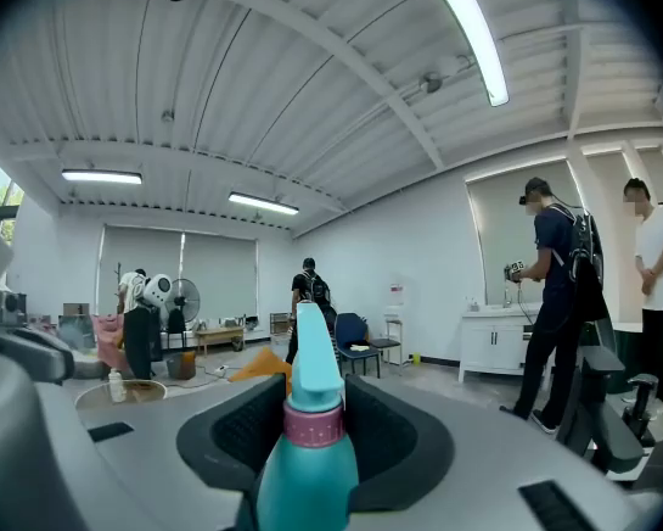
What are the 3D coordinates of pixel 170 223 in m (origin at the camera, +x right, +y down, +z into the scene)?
(-3.278, -0.954, 2.992)

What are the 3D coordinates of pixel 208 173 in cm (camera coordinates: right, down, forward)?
(-160.4, -127.3, 204.7)

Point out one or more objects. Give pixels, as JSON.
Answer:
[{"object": "bottle", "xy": [309, 459]}]

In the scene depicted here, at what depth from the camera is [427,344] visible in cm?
241.5

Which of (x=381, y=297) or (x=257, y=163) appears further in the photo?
(x=381, y=297)

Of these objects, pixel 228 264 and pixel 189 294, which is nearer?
pixel 189 294

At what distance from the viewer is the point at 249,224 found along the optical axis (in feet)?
13.701

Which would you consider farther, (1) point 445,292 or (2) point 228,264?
(2) point 228,264

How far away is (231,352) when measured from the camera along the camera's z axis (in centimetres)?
295.8

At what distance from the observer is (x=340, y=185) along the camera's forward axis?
3.108 metres

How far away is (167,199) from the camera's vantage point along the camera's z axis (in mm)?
2614

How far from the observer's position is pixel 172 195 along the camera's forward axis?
2556mm

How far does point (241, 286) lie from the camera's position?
12.914 ft

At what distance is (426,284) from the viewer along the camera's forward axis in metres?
2.565

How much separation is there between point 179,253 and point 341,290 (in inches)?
138.33

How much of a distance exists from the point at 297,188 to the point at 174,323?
10.975 feet

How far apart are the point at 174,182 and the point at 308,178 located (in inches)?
86.20

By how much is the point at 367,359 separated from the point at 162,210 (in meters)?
4.873
